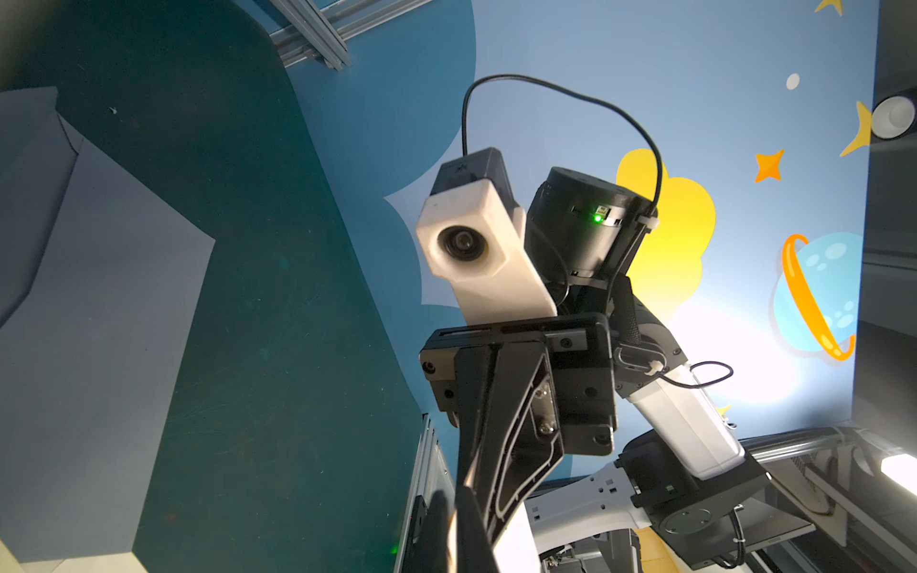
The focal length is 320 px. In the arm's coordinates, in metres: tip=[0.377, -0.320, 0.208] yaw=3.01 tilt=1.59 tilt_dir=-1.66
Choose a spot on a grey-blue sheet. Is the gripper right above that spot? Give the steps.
Grey-blue sheet: pixel (99, 297)
Spot straight below the gripper: (443, 494)
Error right in the image ≈ -0.083 m
Error up in the image ≈ 0.110 m
Image right, in the arm's axes = (cos(yaw), sin(yaw)) = (cos(3.01), sin(3.01)) = (-0.991, 0.131)
Image up, in the arm's axes = (-sin(yaw), cos(yaw)) = (-0.131, -0.991)
Move = error right × image right + error up × image up = -0.083 × (-0.991, 0.131) + 0.110 × (-0.131, -0.991) = (0.068, -0.120) m
New position = tip + move = (0.377, -0.320) + (0.068, -0.120) = (0.445, -0.440) m
Distance to move = √(0.068² + (-0.120)²) = 0.138 m
Lined up (within 0.02 m)? 0.138 ≥ 0.02, so no
